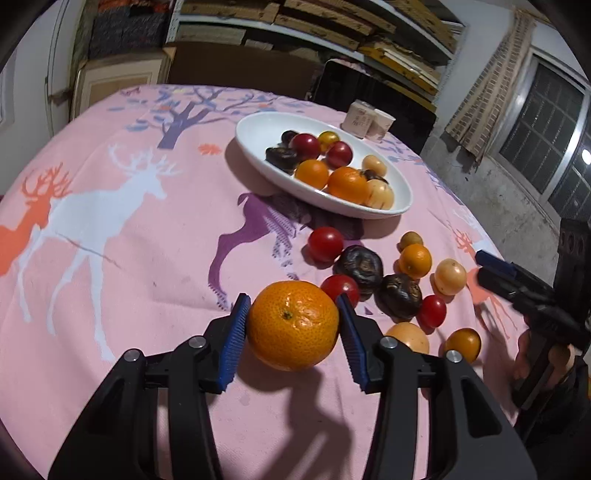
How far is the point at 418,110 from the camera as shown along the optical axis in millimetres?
1265

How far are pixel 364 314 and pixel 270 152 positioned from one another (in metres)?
0.191

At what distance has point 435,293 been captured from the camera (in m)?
0.211

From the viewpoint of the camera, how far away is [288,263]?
0.591 feet

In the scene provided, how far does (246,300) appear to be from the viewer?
0.379 feet

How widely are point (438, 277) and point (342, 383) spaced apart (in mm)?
163

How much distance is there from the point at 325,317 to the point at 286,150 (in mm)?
205

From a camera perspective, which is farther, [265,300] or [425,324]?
[425,324]

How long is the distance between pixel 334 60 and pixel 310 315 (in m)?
1.531

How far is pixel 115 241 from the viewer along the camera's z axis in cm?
13.3

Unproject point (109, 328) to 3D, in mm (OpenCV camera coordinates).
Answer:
(-109, 51, 95)

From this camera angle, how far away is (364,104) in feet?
1.497

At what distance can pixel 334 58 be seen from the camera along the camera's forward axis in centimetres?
106.0

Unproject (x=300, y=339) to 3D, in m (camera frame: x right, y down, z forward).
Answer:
(0.004, 0.041, 0.092)

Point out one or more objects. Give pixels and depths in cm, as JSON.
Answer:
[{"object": "pink deer-print tablecloth", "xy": [111, 259], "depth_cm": 12.4}, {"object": "large orange", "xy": [293, 325], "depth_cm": 9.4}, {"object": "white oval bowl", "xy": [259, 129], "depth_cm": 29.4}]

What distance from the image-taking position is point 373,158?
12.05 inches

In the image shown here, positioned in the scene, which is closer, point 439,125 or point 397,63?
point 397,63

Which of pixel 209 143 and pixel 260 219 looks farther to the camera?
pixel 209 143
